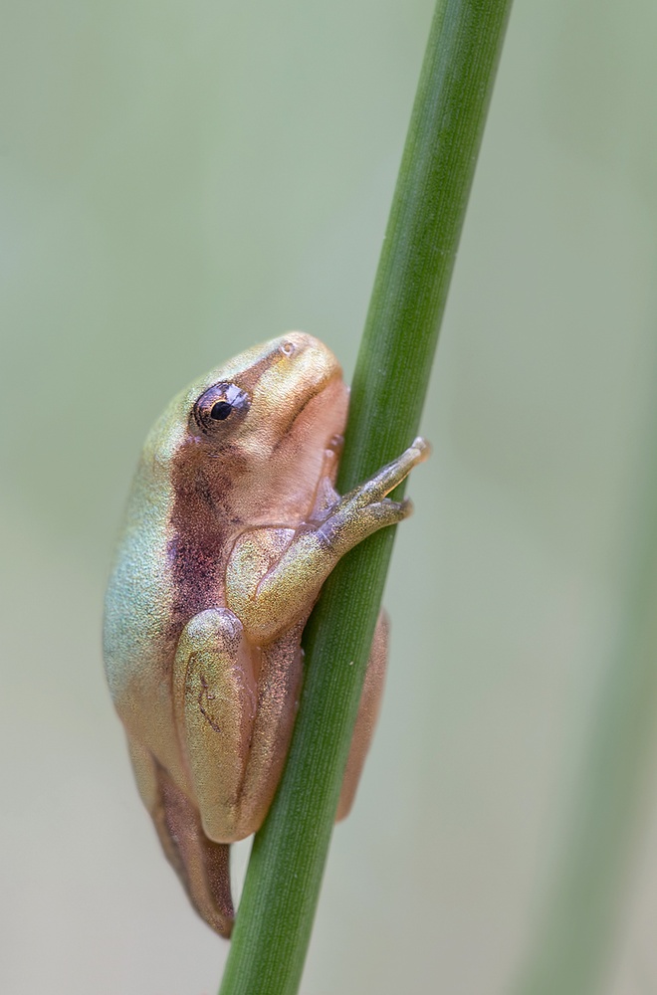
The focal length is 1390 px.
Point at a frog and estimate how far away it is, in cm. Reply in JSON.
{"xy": [233, 595], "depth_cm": 4.7}
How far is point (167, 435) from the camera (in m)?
0.05
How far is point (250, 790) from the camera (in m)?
0.04
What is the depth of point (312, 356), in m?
0.05
